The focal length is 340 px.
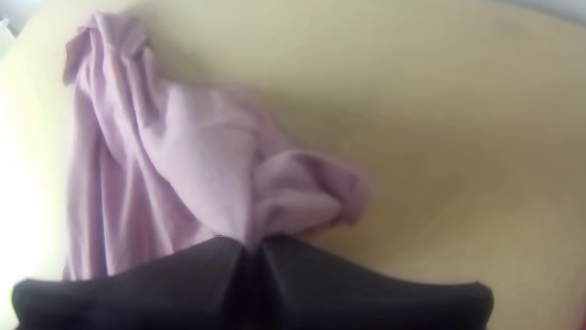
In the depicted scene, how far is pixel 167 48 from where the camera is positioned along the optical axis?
1.205ft

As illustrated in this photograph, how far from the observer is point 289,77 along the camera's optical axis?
308 millimetres

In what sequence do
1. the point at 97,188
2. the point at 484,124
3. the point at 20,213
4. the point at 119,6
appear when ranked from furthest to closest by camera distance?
1. the point at 119,6
2. the point at 20,213
3. the point at 97,188
4. the point at 484,124

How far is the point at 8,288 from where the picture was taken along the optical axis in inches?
11.72

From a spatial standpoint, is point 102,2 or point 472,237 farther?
point 102,2

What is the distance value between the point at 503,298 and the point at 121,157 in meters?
0.347

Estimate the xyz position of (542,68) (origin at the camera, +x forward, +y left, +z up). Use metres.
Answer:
(0.249, -0.240, 0.085)

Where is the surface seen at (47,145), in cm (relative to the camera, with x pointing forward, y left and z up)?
(36.4, 32.2, 2.2)

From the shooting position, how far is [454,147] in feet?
0.815

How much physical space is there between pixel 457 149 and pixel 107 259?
0.295m

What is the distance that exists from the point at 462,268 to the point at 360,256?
78 mm

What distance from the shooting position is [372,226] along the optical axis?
0.797 feet

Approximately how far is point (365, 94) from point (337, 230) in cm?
11.8

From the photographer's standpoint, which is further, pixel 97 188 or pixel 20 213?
pixel 20 213

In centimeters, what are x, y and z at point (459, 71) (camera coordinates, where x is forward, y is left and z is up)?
(26.9, -15.0, 8.0)

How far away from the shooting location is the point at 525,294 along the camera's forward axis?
194mm

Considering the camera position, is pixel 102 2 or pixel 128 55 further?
pixel 102 2

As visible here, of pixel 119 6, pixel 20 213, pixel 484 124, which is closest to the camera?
pixel 484 124

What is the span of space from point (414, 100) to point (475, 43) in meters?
0.094

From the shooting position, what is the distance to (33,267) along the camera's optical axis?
0.300m

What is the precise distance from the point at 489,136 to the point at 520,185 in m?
0.047

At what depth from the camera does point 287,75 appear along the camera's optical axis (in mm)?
309

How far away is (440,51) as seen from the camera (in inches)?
11.07
